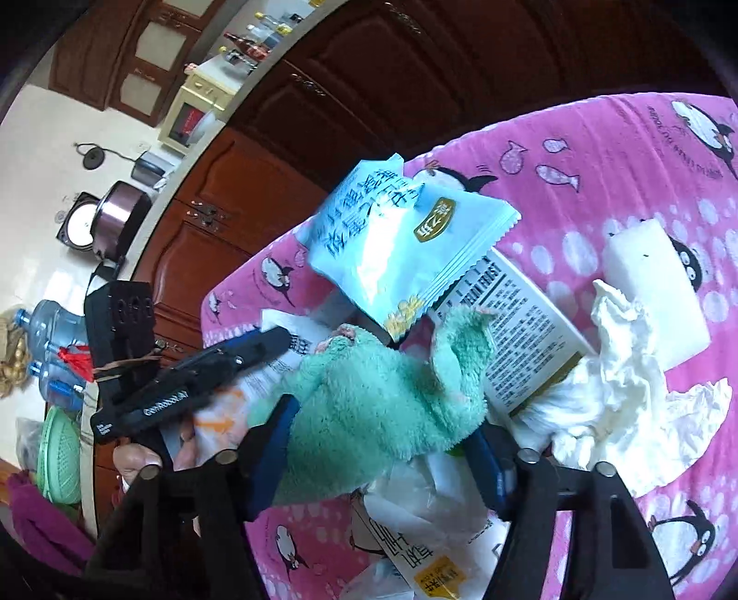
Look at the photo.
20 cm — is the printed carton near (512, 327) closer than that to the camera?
Yes
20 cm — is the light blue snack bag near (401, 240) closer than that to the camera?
Yes
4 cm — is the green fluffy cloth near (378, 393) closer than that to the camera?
No
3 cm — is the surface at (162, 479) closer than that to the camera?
No
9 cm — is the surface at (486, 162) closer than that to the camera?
No
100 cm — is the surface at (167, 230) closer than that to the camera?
Yes
